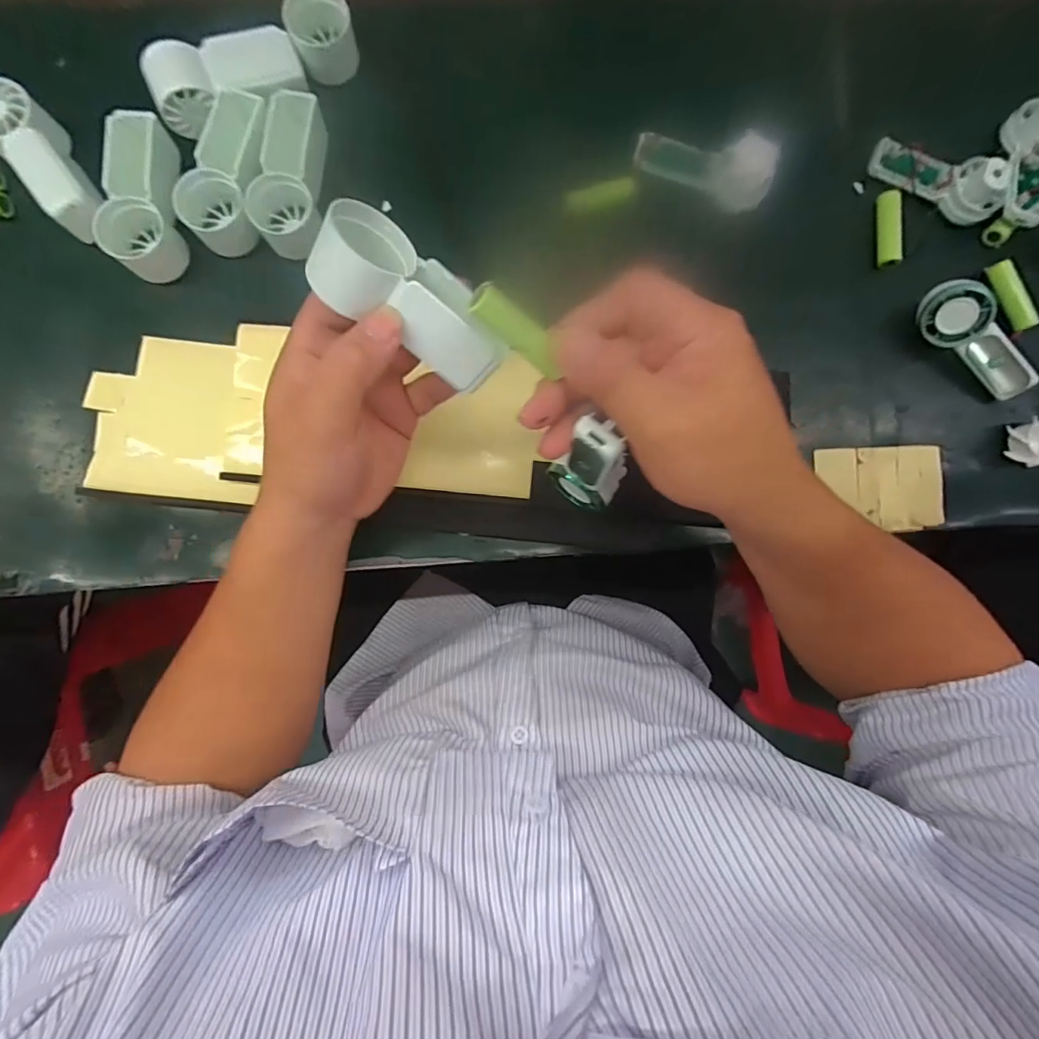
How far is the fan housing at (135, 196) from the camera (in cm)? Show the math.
Endpoints: (146, 111), (146, 282)
Real span ≈ 10.9 cm
Apparent span = 282 − 111 = 171 px
Focal length ≈ 510 px
Distance = focal length × real span ÷ apparent span = 510 × 10.9 ÷ 171 = 32.5 cm
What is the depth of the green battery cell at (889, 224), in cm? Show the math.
Endpoints: (888, 189), (889, 266)
Real span ≈ 5.5 cm
Apparent span = √((889 − 888)² + (266 − 189)²) = 77 px
Distance = focal length × real span ÷ apparent span = 510 × 5.5 ÷ 77 = 36.4 cm
